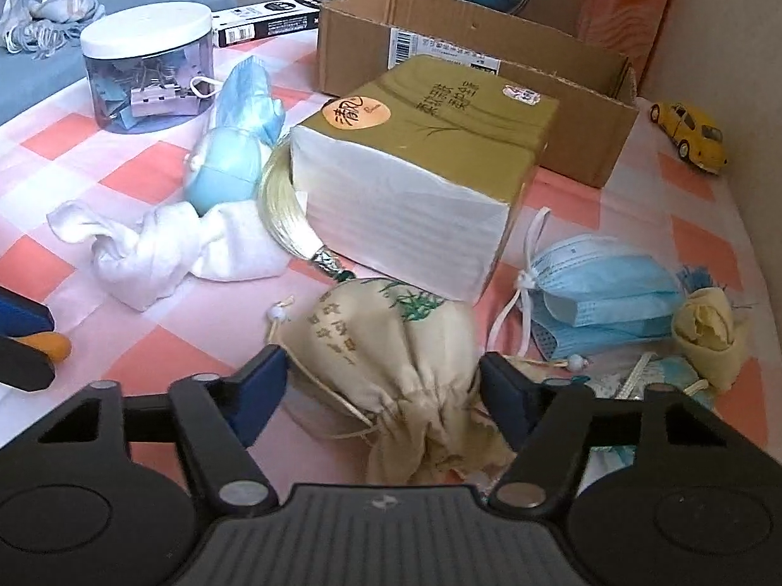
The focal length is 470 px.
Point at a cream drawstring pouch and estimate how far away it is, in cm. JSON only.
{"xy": [387, 352], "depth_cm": 13.6}
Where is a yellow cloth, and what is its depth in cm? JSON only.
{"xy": [707, 335], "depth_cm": 15.8}
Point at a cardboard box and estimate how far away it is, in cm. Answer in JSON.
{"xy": [416, 170], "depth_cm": 17.5}
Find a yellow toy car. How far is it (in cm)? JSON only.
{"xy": [690, 127], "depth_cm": 36.1}
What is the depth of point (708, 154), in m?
0.345
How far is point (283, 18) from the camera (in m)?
0.451
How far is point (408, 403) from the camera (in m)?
0.126
